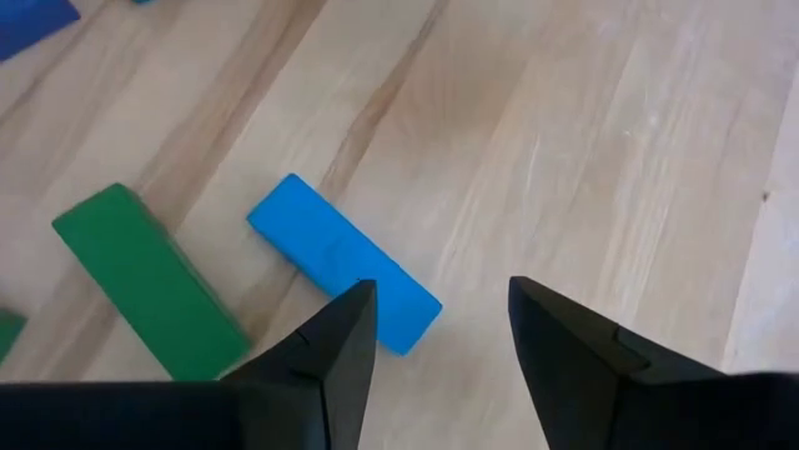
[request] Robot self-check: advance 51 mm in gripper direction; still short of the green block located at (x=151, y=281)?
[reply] No
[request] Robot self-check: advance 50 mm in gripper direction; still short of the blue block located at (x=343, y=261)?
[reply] No
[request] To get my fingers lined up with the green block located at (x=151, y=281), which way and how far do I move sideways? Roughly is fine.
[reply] Left: 92 mm
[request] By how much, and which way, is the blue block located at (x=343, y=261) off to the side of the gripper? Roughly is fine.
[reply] Left: 31 mm
